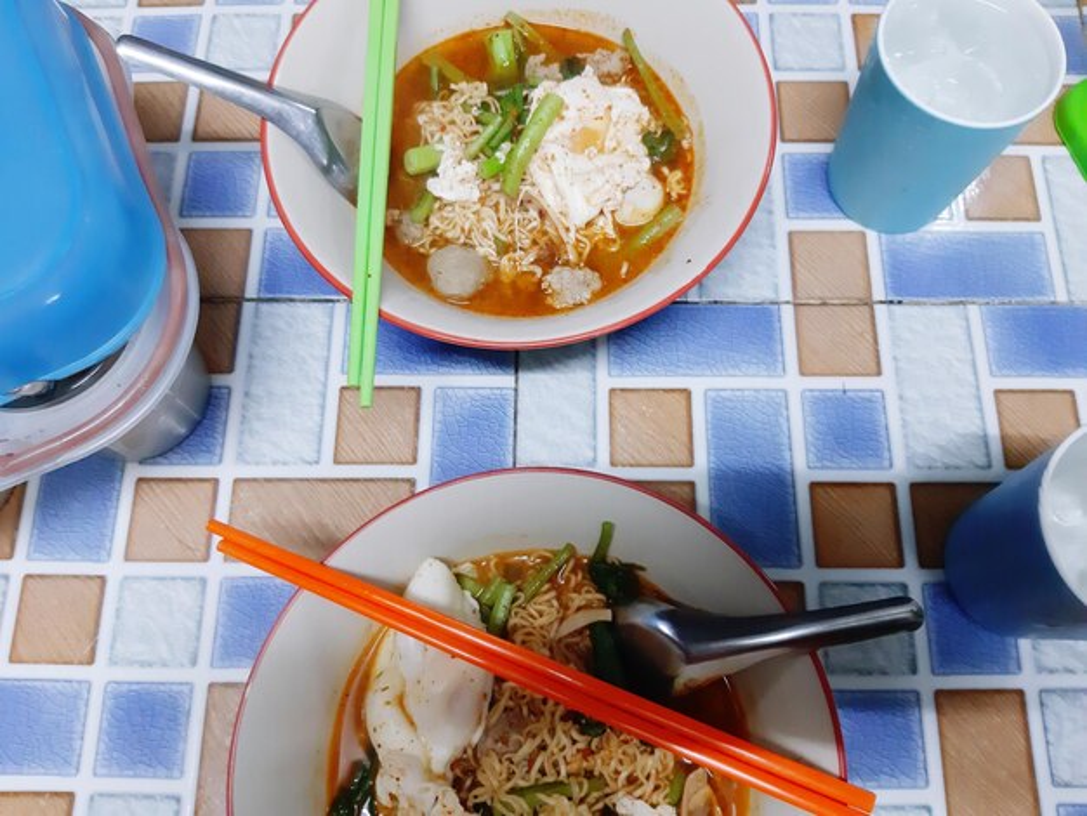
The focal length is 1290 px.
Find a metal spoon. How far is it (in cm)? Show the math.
Location: (744, 639)
Opposite edges: (622, 646), (921, 618)
Apparent size = √((921 - 622)² + (646 - 618)²) = 300 px
True size ≈ 9.5 cm
Distance = focal length × true size / apparent size = 1290 × 9.5 / 300 = 40.9 cm
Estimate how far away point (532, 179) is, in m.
0.531
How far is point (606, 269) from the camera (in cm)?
51.7
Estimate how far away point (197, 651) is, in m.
0.486
